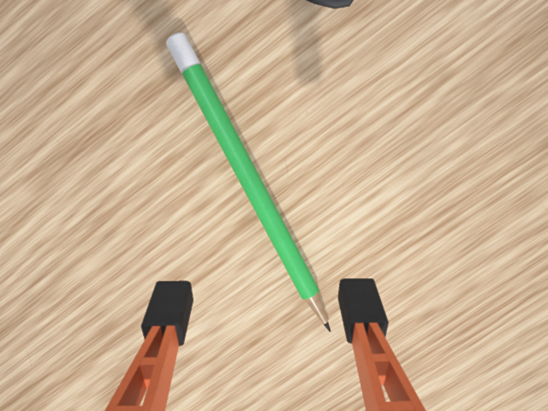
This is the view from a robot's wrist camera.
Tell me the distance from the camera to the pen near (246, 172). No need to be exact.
The depth is 17cm.
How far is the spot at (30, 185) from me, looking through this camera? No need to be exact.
Roughly 18cm.
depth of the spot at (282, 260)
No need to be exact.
The spot at (282, 260) sits about 17cm away.
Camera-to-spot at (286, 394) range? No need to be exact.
19cm.
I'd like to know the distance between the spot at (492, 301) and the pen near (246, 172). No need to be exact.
I get 13cm.
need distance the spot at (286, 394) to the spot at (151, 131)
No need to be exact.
That's roughly 14cm.
